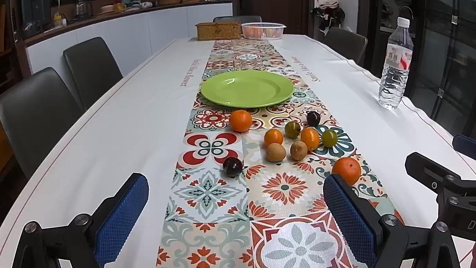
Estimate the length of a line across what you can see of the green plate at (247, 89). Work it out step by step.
Real size ≈ 21.8 cm
Opposite edges: (200, 91), (293, 86)
Size in the image = √((293 - 200)² + (91 - 86)²) = 93 px
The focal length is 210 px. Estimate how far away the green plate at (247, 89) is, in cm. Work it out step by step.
Distance = focal length × real size / size in the image = 210 × 21.8 / 93 = 49.2 cm
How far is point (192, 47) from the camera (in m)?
1.03
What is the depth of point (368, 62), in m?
1.88
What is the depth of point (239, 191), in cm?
25.7
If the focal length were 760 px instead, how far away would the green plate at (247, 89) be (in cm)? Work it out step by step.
Distance = focal length × real size / size in the image = 760 × 21.8 / 93 = 178.2 cm
